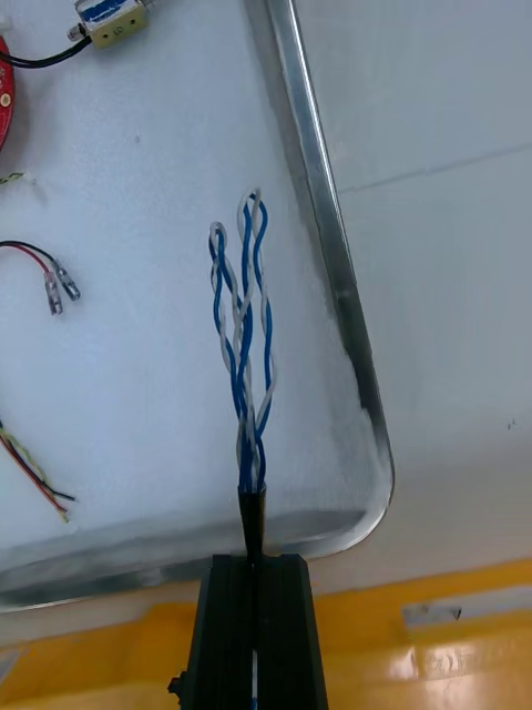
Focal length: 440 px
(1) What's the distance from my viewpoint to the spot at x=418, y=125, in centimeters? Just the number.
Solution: 22.3
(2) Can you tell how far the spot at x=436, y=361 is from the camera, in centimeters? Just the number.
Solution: 23.5
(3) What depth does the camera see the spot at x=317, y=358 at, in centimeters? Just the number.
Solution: 23.4
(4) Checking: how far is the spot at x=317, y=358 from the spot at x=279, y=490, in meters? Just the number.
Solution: 0.075
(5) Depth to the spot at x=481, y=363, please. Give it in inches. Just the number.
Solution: 9.2
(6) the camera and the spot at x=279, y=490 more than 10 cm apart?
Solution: Yes.
